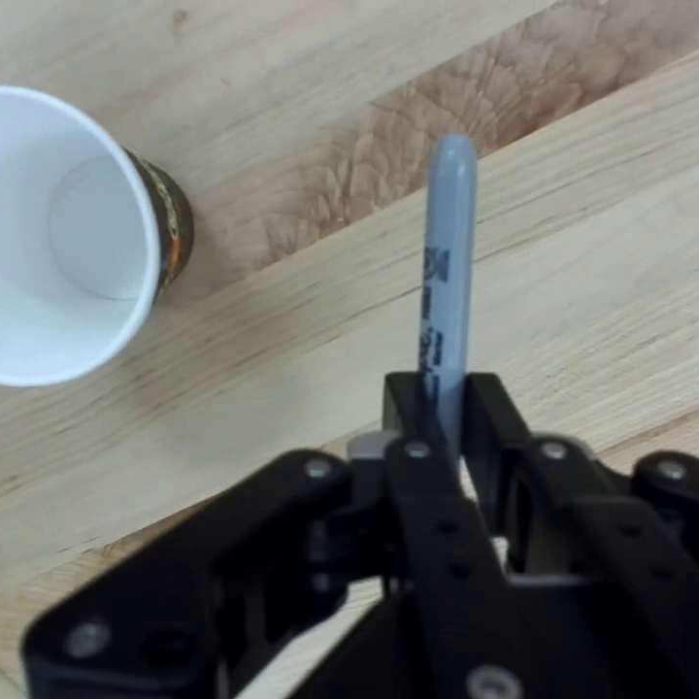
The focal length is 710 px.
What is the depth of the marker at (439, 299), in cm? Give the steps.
Physical span ≈ 1.1 cm
Edges: (422, 299), (469, 301)
Span in the image = √((469 − 422)² + (301 − 299)²) = 47 px
Distance from the camera = focal length × physical span / span in the image = 710 × 1.1 / 47 = 16.6 cm
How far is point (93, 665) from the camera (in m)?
0.08
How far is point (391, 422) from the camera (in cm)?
15.7
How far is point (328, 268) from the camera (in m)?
0.32
